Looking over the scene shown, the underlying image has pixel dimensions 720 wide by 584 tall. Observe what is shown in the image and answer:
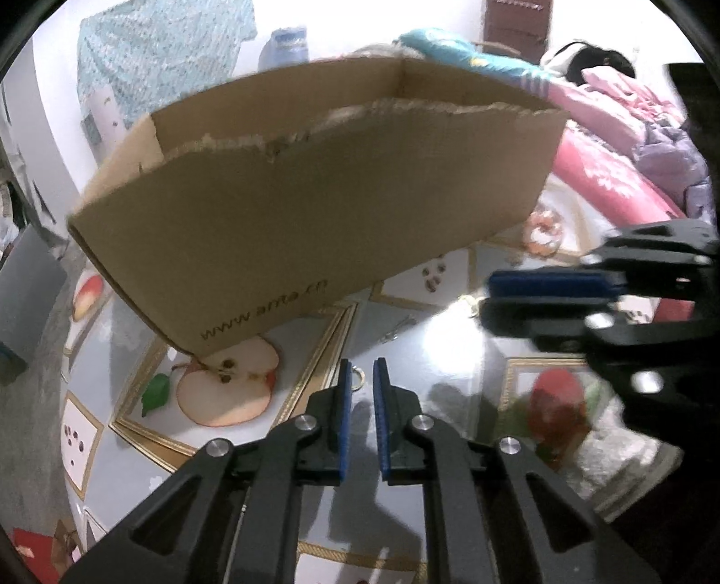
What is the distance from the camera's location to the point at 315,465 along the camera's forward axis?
0.07 metres

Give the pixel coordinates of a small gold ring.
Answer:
[357, 377]

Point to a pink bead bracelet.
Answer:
(543, 231)

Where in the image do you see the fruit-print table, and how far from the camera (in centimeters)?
(427, 342), 15.3 centimeters

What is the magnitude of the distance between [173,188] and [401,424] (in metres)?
0.10

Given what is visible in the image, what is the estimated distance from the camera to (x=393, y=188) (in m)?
0.12

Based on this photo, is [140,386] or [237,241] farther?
[140,386]

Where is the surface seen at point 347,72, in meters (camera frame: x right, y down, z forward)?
(-0.013, -0.245, 0.243)

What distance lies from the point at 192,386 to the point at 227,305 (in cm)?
5.9

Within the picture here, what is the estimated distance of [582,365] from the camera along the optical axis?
0.14 m

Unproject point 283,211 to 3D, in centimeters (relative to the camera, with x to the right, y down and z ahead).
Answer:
(-3.0, -3.2, 10.4)

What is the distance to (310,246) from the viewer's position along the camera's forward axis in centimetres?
12.6

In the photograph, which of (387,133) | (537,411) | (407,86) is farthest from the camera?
(407,86)

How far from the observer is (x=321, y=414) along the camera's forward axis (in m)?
0.09

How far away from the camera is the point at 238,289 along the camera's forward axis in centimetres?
12.2

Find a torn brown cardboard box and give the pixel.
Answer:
(312, 222)

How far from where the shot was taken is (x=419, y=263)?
0.19 meters

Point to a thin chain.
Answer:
(397, 330)

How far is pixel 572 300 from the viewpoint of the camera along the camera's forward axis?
3.01 inches

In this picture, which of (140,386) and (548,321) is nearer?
(548,321)

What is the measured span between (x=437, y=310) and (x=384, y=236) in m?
0.06

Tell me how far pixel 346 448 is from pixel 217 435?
0.290 ft
